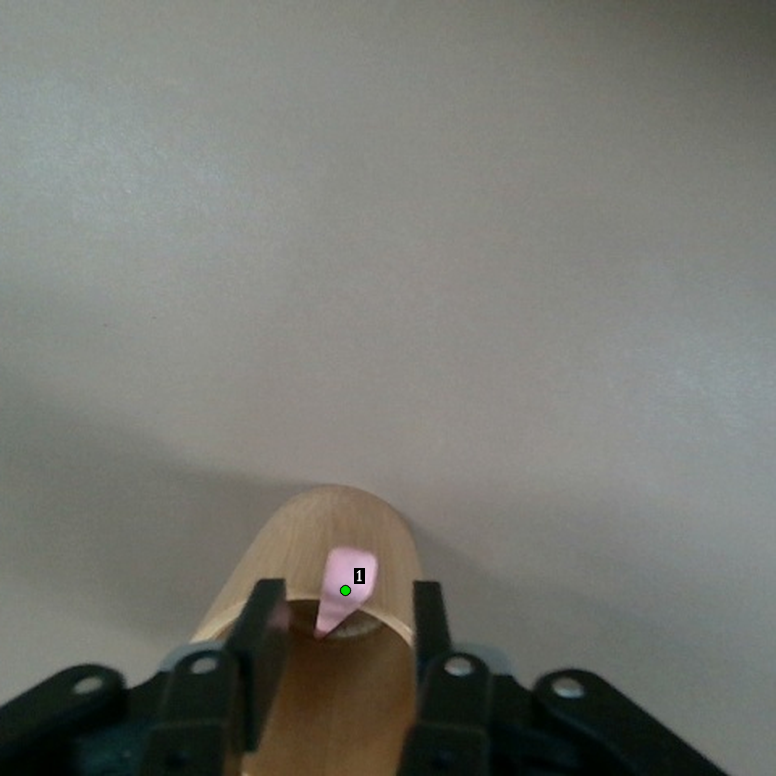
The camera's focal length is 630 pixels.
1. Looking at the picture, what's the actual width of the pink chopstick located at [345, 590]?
~1.4 cm
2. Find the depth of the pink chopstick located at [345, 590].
~17.7 cm
